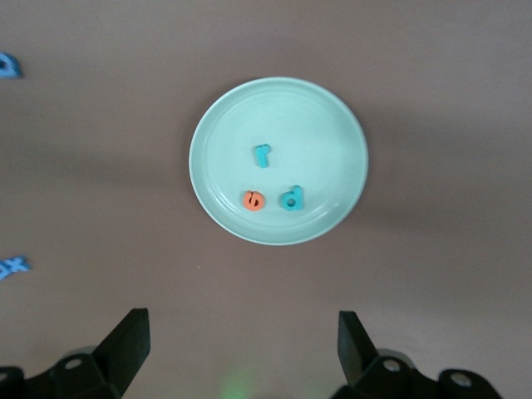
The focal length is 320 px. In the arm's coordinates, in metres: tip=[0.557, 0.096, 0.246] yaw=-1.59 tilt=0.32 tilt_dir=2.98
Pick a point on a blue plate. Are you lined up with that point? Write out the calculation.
Blue plate: at (309, 179)
Where the gripper would land: (265, 167)
Gap right in the image ≈ 0.053 m
Gap up in the image ≈ -0.016 m
Image right, in the arm's axes = (cos(yaw), sin(yaw)) = (cos(-1.59), sin(-1.59)) = (-0.019, -1.000)
Image up, in the arm's axes = (-sin(yaw), cos(yaw)) = (1.000, -0.019)
Move = gap right · image right + gap up · image up = 0.053 · (-0.019, -1.000) + (-0.016) · (1.000, -0.019) = (-0.017, -0.053) m
Target = tip + move = (0.557, 0.096) + (-0.017, -0.053) = (0.540, 0.043) m
Distance to move = √((-0.017)² + (-0.053)²) = 0.056 m
Lined up (within 0.02 m)? 0.056 ≥ 0.02, so no
